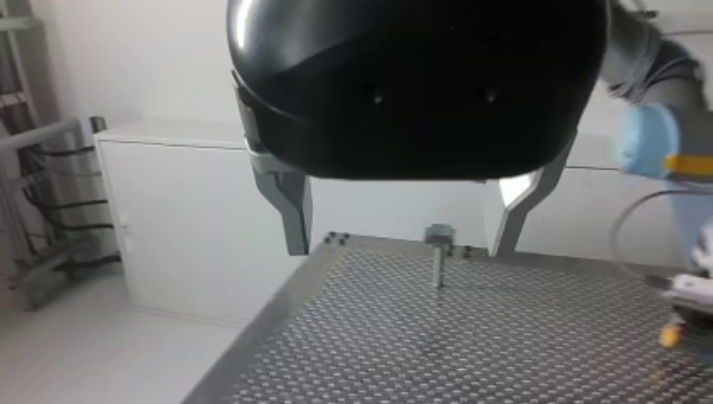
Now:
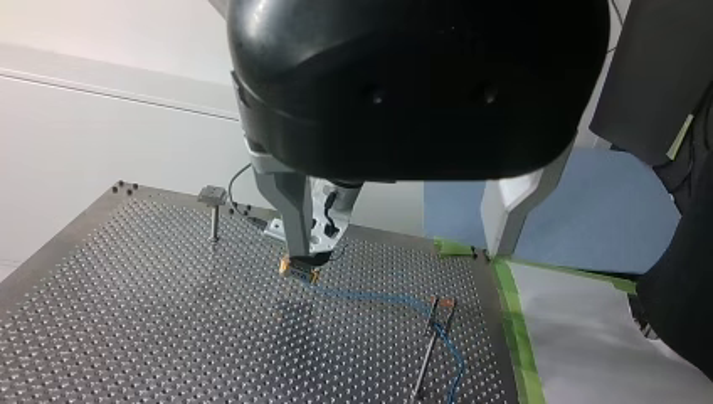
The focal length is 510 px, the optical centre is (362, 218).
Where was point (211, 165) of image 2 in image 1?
[407, 212]
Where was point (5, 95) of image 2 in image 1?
[218, 165]
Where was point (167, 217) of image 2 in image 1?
[383, 266]
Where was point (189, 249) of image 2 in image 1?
[413, 300]
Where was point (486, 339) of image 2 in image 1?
out of view
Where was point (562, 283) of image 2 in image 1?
out of view
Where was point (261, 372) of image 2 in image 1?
out of view
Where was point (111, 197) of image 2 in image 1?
[325, 249]
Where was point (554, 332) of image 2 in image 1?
out of view
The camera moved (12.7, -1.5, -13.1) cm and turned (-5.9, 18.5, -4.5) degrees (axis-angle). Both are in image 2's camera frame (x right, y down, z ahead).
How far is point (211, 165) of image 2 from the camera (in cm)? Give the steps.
Same point in image 1: (407, 212)
Lens distortion: small
Corrected for the turn = (407, 212) rotated by (5.9, -18.5, 4.5) degrees = (242, 155)
Disparity in x = 242 - 211 = 31 px
Pixels from centre = 242 - 362 = -120 px
Depth = (focal length · move right - pixels from centre · move ahead) / disparity = (510 · 12.7 - (-120) · (-13.1)) / 31 = (6477 - 1572) / 31 = 4905 / 31 = 158.2 cm
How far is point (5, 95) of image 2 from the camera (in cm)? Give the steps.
Same point in image 1: (218, 165)
Lens distortion: small
Corrected for the turn = (218, 165) rotated by (5.9, -18.5, 4.5) degrees = (18, 77)
Disparity in y = 77 - 95 = -18 px
Pixels from centre = 77 - 218 = -141 px
Depth = (focal length · move down - pixels from centre · move ahead) / disparity = (510 · (-1.5) - (-141) · (-13.1)) / (-18) = (-765 - 1847.1) / (-18) = -2612.1 / (-18) = 145.1 cm
